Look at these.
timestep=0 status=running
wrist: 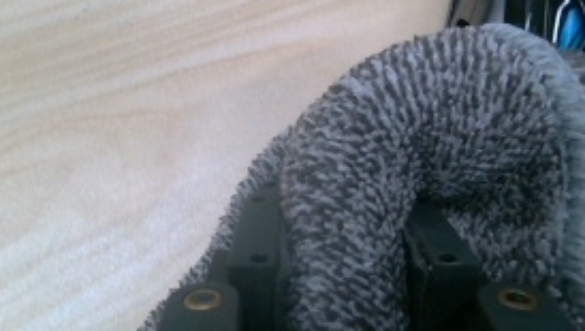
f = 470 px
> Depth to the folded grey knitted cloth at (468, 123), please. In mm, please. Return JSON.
{"result_mm": 76}
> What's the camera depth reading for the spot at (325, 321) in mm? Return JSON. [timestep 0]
{"result_mm": 64}
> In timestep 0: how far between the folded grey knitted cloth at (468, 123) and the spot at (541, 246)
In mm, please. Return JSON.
{"result_mm": 25}
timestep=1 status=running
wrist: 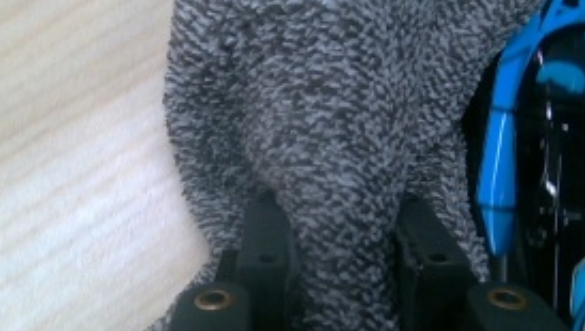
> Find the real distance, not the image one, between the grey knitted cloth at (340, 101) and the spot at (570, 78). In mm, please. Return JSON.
{"result_mm": 76}
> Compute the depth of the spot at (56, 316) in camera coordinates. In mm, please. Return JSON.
{"result_mm": 106}
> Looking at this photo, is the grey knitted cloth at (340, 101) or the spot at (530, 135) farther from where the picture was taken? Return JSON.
{"result": "spot at (530, 135)"}
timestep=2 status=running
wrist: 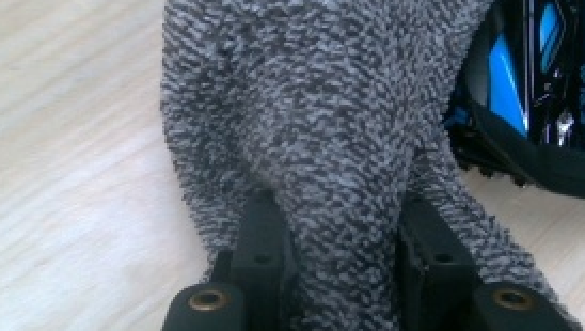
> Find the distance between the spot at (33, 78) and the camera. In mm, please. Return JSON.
{"result_mm": 134}
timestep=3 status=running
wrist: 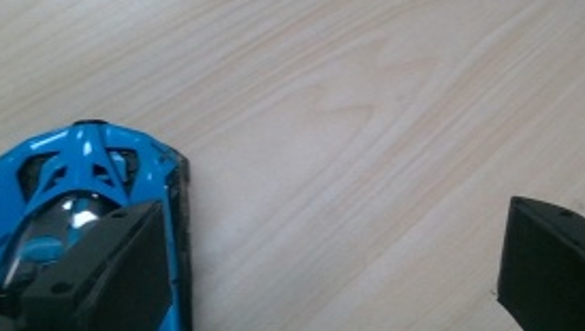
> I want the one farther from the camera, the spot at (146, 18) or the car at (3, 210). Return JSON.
{"result": "spot at (146, 18)"}
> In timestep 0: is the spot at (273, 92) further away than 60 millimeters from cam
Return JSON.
{"result": true}
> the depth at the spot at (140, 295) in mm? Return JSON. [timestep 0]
{"result_mm": 110}
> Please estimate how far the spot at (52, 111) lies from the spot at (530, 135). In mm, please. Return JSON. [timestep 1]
{"result_mm": 117}
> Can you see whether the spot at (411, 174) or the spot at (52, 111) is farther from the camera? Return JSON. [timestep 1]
{"result": "spot at (52, 111)"}
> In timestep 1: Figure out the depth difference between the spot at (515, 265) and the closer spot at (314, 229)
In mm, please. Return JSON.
{"result_mm": 23}
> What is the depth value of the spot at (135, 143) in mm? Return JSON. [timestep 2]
{"result_mm": 135}
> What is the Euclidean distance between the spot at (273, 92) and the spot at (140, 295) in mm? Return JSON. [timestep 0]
{"result_mm": 67}
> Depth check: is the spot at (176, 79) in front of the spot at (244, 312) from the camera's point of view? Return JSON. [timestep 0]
{"result": false}
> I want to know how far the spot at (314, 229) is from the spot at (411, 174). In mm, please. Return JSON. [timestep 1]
{"result_mm": 26}
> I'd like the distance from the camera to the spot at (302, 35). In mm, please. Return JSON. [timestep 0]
{"result_mm": 145}
